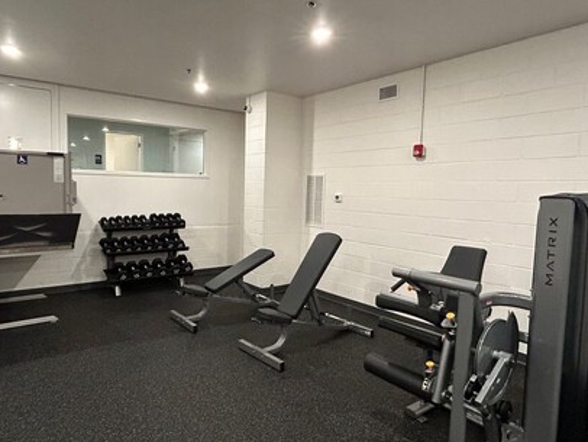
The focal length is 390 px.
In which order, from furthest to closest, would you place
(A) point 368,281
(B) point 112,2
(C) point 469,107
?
(A) point 368,281
(C) point 469,107
(B) point 112,2

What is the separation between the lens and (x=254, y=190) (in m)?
5.52

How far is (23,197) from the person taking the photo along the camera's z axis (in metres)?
3.93

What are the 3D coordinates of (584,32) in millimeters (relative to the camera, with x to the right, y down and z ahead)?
(2206, -1458, 3327)

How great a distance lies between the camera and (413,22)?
128 inches

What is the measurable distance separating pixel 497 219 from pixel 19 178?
4.85m

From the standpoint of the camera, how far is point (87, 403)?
2.46 m

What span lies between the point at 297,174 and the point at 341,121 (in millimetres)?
992

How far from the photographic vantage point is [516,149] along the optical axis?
3701 millimetres

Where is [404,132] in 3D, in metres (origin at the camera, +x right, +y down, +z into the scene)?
(1.19, -0.99, 4.53)

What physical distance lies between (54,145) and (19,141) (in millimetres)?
412

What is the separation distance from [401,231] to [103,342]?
3.35 metres

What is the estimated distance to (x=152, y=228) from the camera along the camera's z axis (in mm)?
5540

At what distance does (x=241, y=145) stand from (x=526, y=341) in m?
5.36

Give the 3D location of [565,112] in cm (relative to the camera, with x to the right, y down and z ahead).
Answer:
(214, -87, 344)

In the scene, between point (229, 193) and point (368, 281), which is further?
point (229, 193)

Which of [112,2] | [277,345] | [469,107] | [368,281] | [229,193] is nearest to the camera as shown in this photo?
[112,2]

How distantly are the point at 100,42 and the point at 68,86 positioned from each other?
187 centimetres

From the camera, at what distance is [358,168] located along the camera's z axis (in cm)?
503

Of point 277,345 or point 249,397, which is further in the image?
point 277,345

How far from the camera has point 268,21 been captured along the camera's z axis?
122 inches

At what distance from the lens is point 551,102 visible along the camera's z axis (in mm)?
3506

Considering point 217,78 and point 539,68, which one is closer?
point 539,68
